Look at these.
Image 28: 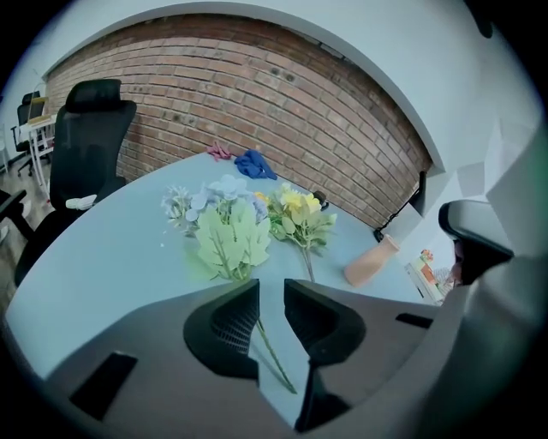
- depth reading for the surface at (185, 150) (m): 0.566
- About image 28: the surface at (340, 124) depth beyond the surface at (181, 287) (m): 0.378
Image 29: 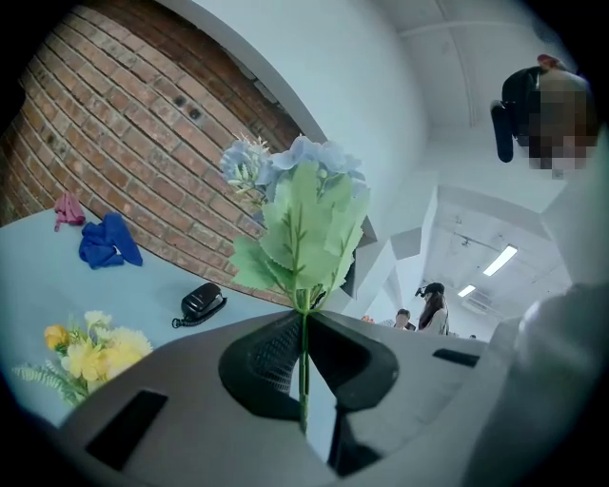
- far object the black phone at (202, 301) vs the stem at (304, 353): black phone
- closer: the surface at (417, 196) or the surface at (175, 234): surface at (175, 234)
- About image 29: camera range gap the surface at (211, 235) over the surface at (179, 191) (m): 0.102
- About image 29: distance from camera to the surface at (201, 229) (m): 0.425
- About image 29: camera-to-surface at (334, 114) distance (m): 0.412
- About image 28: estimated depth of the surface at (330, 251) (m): 0.316
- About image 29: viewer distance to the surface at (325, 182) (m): 0.099
